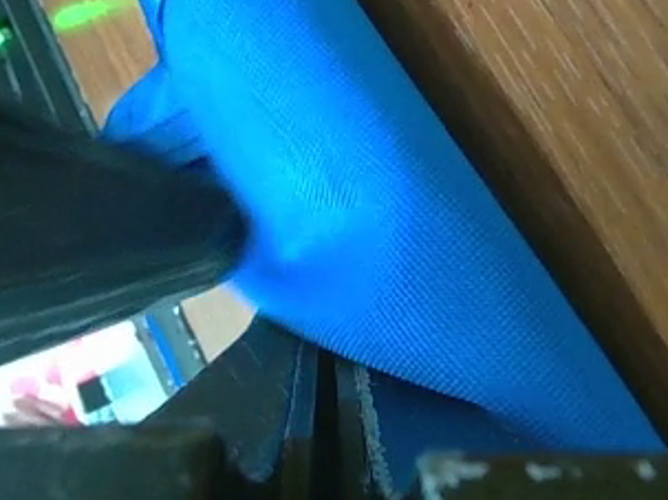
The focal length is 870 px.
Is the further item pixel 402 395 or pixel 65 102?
pixel 65 102

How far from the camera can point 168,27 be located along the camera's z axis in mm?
112

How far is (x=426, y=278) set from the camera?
0.309 ft

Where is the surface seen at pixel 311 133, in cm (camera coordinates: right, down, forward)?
(-0.3, -1.4, 10.1)

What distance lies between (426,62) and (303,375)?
43 mm

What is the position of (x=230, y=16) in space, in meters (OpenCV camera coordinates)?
(-0.013, -0.029, 0.105)

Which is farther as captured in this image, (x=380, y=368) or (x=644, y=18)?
(x=380, y=368)

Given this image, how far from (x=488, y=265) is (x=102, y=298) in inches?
2.25

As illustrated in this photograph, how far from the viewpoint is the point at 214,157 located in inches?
4.68

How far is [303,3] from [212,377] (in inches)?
1.79

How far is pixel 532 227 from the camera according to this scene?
0.344ft

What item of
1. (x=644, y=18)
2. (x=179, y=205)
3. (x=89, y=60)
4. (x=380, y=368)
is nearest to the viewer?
(x=644, y=18)

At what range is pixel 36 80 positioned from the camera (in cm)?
38.4

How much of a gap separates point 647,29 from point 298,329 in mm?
53

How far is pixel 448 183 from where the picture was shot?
9.6 cm

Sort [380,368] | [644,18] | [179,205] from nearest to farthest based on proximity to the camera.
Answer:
[644,18]
[380,368]
[179,205]

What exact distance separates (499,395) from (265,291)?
0.04 metres

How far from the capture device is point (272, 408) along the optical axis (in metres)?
0.08

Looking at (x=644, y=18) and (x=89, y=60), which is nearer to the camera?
(x=644, y=18)

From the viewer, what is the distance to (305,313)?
105 mm

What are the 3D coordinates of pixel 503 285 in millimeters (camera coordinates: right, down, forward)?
(18, 4, 93)

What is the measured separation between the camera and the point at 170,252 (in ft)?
0.40

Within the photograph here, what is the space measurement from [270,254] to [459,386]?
0.107ft
